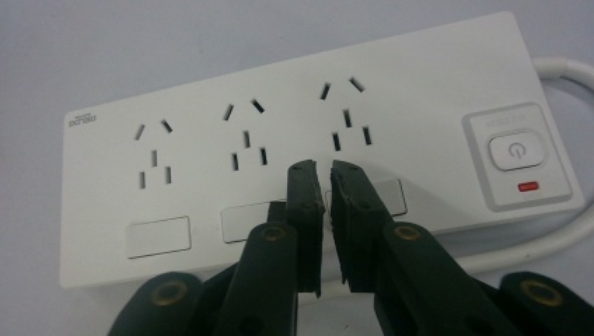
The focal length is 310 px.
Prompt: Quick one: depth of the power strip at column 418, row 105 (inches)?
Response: Its depth is about 4.9in.

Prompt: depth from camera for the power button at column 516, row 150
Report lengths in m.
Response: Roughly 0.112m from the viewpoint.

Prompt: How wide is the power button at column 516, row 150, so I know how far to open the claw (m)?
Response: Looks like 0.013m.

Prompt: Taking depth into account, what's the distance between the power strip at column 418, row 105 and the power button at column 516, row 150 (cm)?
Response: It comes to 3.9cm.

